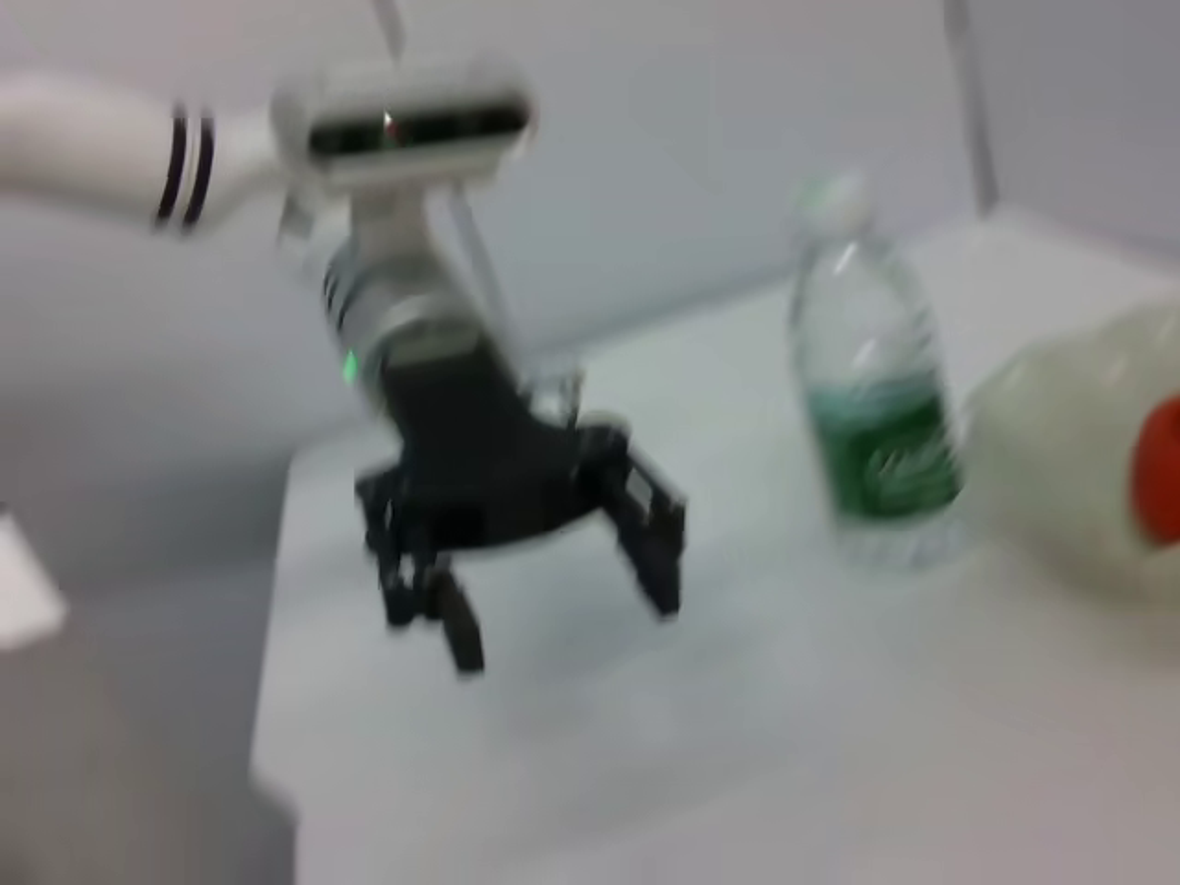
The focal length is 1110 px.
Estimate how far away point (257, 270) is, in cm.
86.3
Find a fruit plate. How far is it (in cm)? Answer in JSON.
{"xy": [1059, 415], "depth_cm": 52.8}
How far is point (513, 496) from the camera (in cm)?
37.3
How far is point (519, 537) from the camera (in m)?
0.381
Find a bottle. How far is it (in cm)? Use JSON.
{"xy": [861, 323], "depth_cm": 46.1}
